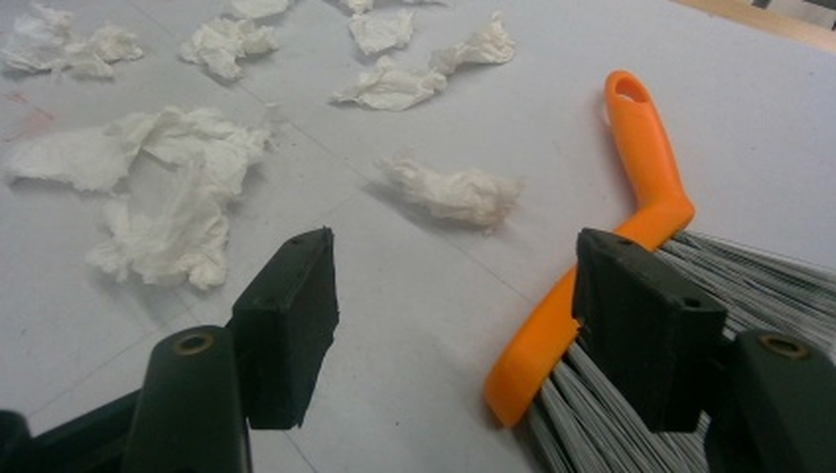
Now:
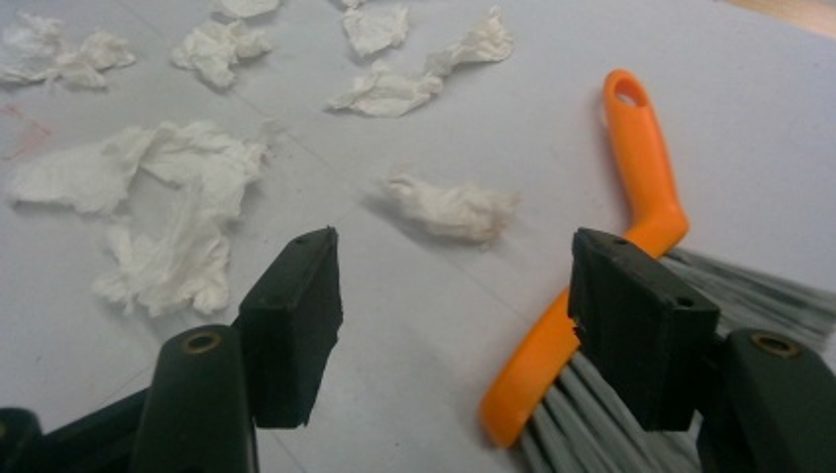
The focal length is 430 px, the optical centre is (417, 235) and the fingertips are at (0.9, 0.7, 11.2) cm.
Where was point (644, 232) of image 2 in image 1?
[649, 216]
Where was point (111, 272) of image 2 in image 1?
[106, 243]
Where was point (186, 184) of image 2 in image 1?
[188, 161]
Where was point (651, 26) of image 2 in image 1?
[649, 35]
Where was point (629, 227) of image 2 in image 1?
[634, 212]
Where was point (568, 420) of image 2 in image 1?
[578, 397]
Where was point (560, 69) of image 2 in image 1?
[562, 71]
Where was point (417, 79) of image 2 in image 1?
[421, 75]
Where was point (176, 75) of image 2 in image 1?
[183, 69]
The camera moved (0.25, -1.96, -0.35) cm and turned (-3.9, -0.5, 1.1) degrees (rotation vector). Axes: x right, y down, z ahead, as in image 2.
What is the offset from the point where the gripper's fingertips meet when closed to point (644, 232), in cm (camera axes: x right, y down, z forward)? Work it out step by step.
Match in image 1: (649, 216)
Lens distortion: small
Corrected for the turn = (649, 216) rotated by (3.9, 0.5, -1.1) degrees = (655, 182)
Parallax in y = 182 - 232 = -50 px
Pixels from centre = 182 - 235 = -53 px
Depth = (focal length * move down - pixels from centre * move ahead) / parallax = (430 * (-1.96) - (-53) * (-0.35)) / (-50) = (-842.8 - 18.55) / (-50) = -861.35 / (-50) = 17.2 cm
Right of the camera = (x - centre x) * depth / focal length = (644 - 417) * 17.2 / 430 = 9.1 cm
Down from the camera = (y - centre y) * depth / focal length = (232 - 235) * 17.2 / 430 = -0.1 cm
From the fingertips = (right, down, depth) - fingertips = (9.1, -0.1, 17.2) - (0.9, 0.7, 11.2) = (8.2, -0.8, 6.0) cm
Between the fingers? no
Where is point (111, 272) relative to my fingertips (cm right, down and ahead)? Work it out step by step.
Match in image 1: (106, 243)
Lens distortion: small
Corrected for the turn = (106, 243) rotated by (3.9, 0.5, -1.1) degrees = (111, 220)
Parallax in y = 220 - 272 = -52 px
Pixels from centre = 220 - 235 = -15 px
Depth = (focal length * move down - pixels from centre * move ahead) / parallax = (430 * (-1.96) - (-15) * (-0.35)) / (-52) = (-842.8 - 5.25) / (-52) = -848.05 / (-52) = 16.3 cm
Right of the camera = (x - centre x) * depth / focal length = (111 - 417) * 16.3 / 430 = -11.6 cm
Down from the camera = (y - centre y) * depth / focal length = (272 - 235) * 16.3 / 430 = 1.4 cm
From the fingertips = (right, down, depth) - fingertips = (-11.6, 1.4, 16.3) - (0.9, 0.7, 11.2) = (-12.5, 0.7, 5.1) cm
Between the fingers? no
